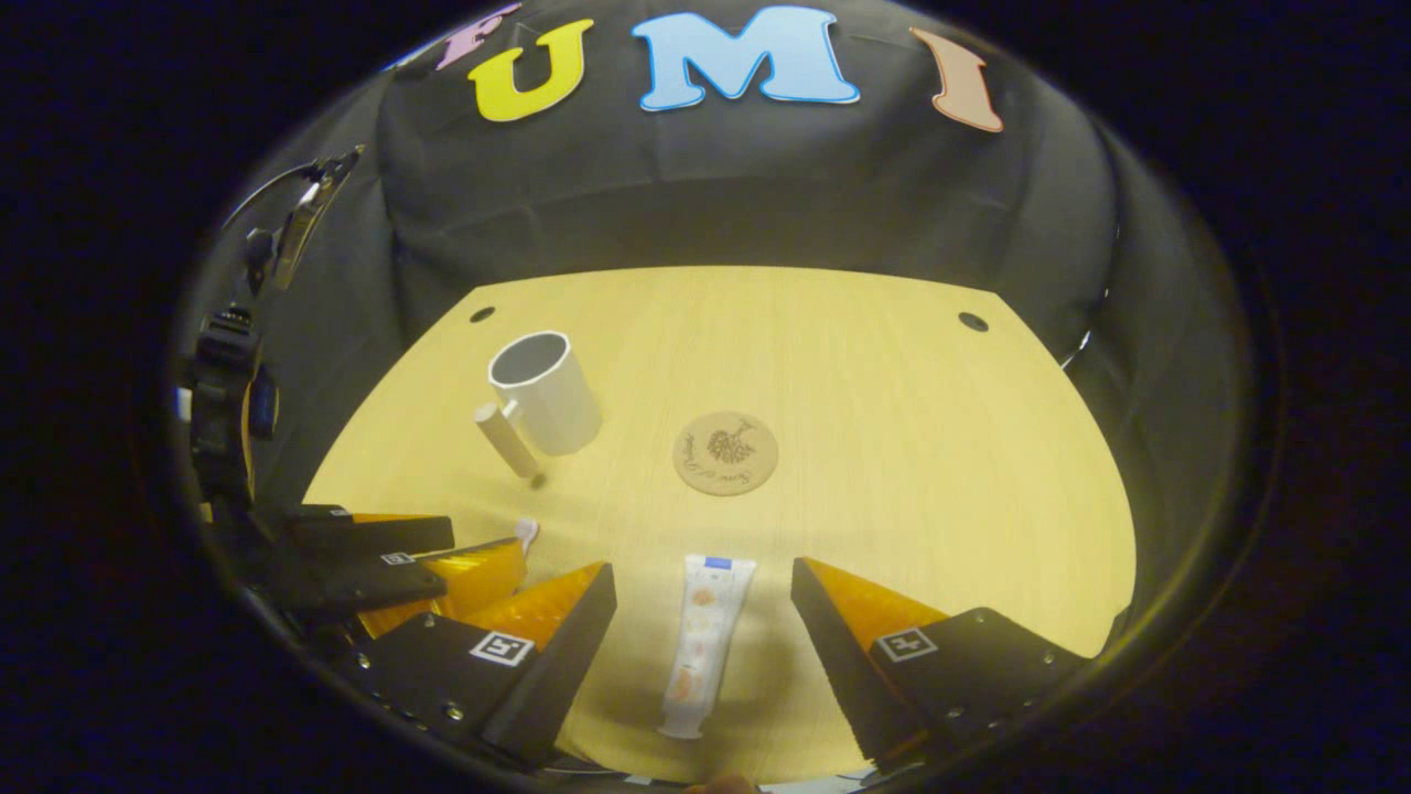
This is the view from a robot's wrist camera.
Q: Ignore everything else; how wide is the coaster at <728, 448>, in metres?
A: I'd put it at 0.091 metres.
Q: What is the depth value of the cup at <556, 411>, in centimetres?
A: I'd say 26.8 centimetres.
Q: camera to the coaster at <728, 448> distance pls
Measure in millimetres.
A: It's about 304 millimetres away.
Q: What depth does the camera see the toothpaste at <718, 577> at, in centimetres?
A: Estimated at 19.7 centimetres.
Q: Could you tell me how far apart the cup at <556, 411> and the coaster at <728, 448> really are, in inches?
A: Around 5.9 inches.
